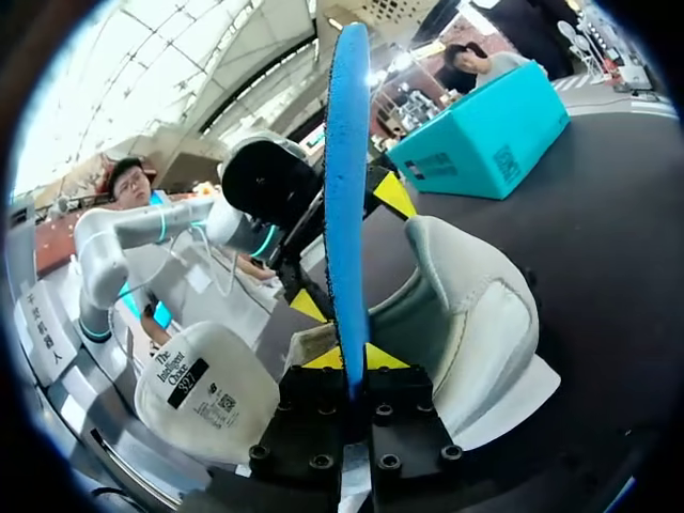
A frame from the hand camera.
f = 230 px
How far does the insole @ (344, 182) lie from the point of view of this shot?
Close to 6 cm.
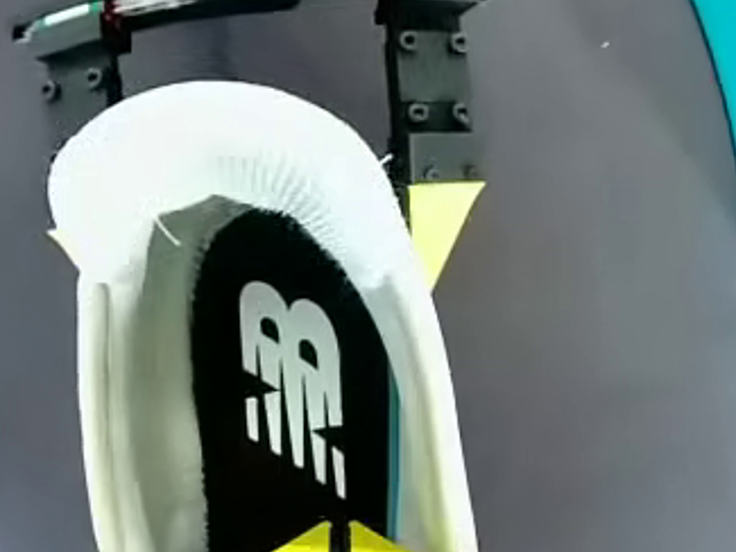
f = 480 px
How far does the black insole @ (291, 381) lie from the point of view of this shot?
Close to 12 cm.
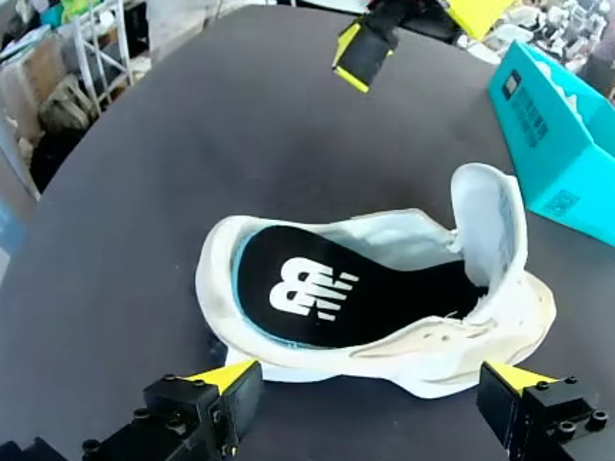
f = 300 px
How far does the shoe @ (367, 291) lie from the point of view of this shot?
Close to 17 cm.
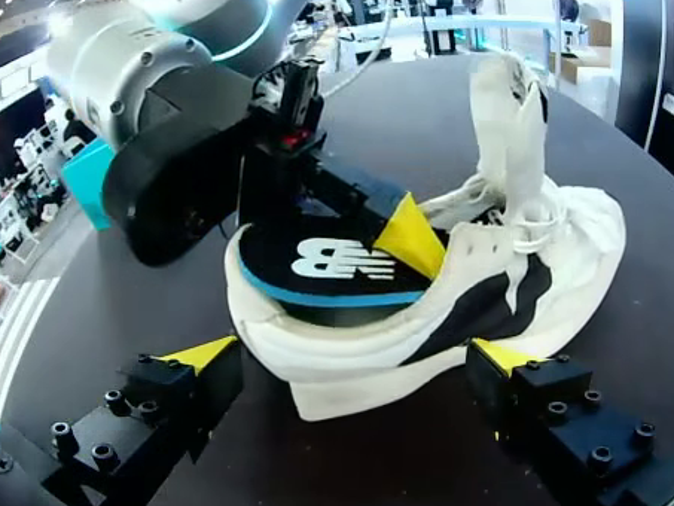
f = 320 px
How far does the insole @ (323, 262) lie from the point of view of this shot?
Close to 15 cm.
